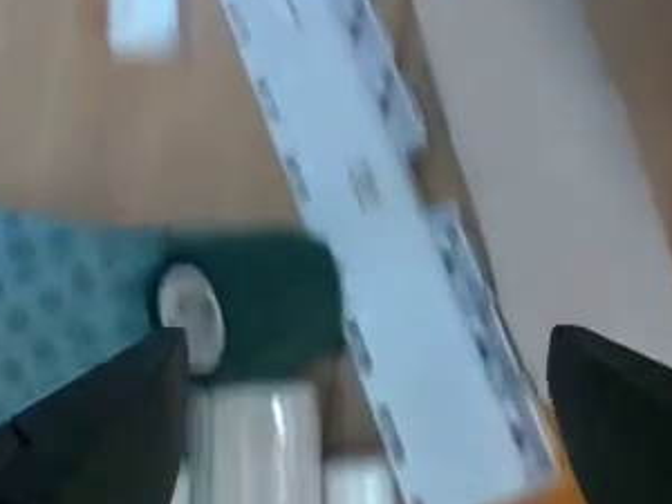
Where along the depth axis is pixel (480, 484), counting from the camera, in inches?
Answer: 9.7 in.
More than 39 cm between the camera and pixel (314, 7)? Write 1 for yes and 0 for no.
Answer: 0
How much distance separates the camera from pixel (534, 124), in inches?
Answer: 9.8 in.
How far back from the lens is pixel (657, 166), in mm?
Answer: 271 mm.
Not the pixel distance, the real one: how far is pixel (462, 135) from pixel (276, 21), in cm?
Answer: 8.3 cm.
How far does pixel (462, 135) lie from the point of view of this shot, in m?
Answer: 0.258 m.
